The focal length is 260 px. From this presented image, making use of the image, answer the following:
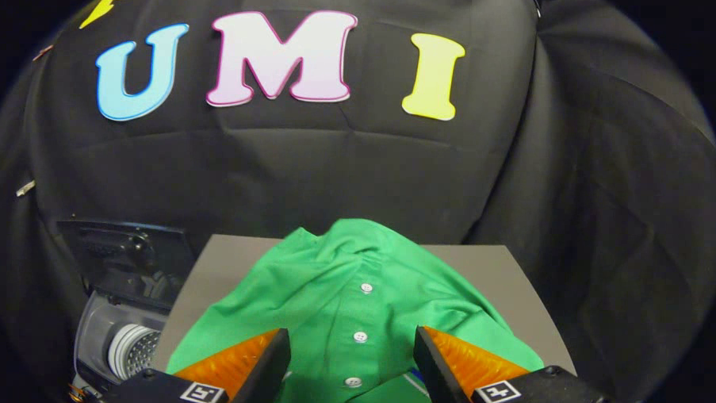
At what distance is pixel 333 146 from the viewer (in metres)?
0.672

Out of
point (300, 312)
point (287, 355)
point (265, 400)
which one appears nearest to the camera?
point (265, 400)

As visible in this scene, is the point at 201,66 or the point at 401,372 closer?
the point at 401,372

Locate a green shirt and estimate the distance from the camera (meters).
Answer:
(349, 301), 0.175 meters

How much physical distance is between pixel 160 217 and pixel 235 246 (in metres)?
0.604

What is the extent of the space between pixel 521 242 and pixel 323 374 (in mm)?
773

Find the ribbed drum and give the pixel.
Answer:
[133, 351]

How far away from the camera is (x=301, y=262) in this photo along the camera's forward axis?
0.673 ft

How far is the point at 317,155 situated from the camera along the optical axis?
675mm

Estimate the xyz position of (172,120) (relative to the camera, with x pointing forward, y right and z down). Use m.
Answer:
(0.517, -0.475, -0.255)

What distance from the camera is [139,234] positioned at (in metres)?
0.267

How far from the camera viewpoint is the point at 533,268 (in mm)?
635

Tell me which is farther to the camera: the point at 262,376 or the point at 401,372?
the point at 401,372

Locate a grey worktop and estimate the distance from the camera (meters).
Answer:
(514, 278), 0.239 meters

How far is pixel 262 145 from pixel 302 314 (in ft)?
1.859

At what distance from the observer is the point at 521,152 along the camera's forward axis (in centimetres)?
66.2

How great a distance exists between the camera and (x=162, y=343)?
13.0 cm

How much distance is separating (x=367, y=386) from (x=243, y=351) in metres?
0.075

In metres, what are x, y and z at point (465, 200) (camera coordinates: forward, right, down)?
(0.823, 0.362, -0.011)

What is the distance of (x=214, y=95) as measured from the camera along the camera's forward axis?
0.520 meters
